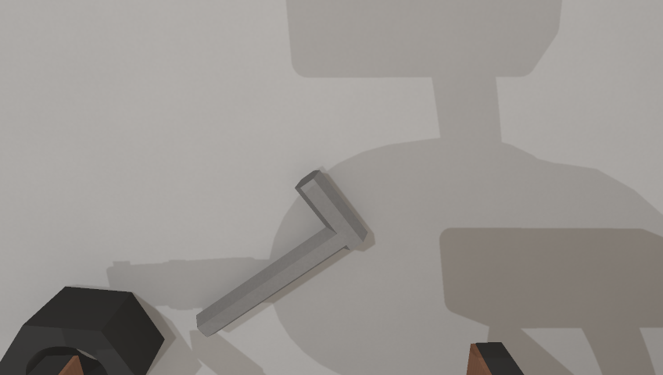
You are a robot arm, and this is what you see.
The straight-line distance between point (50, 292) and the nut @ (90, 331) is 2.7 cm.
Taking depth into account, point (15, 307) and the hex key @ (294, 260) are 8.4 cm apart.
Seen from the camera, the hex key @ (294, 260) lies at a depth of 10.2 cm.
Going straight from point (655, 214) to point (662, 160) covers 1.6 cm.
The nut @ (90, 331) has a depth from the camera of 9.5 cm.
